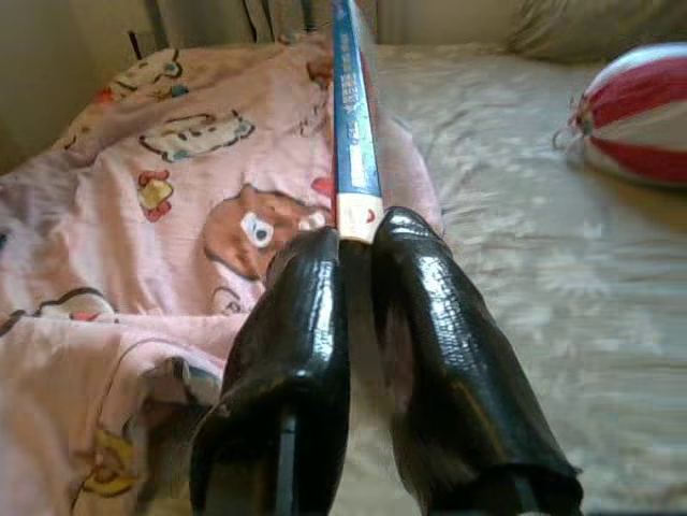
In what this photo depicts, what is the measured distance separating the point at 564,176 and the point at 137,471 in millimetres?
747

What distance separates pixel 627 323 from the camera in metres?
0.508

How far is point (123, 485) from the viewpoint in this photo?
1.160ft

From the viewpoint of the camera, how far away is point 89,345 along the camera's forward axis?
1.209 feet

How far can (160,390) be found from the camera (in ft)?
1.172

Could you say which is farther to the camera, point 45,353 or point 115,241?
point 115,241

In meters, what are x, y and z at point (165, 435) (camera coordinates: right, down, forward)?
(-0.164, 0.174, 0.409)

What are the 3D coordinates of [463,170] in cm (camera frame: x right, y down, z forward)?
(22.4, -14.8, 76.5)

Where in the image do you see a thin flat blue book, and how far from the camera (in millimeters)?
(353, 119), 126 millimeters

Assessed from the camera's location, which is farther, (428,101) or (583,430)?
(428,101)

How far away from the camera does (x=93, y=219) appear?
0.636 metres

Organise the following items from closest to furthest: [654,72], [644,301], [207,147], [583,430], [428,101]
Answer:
1. [583,430]
2. [644,301]
3. [654,72]
4. [207,147]
5. [428,101]

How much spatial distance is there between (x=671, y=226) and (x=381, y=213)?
72.9 centimetres

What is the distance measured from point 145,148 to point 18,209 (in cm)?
23.1

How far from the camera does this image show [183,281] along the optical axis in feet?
1.798

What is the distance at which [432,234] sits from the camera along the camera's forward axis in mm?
83

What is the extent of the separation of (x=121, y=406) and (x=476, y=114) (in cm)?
85.8

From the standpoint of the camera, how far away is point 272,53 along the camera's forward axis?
41.29 inches
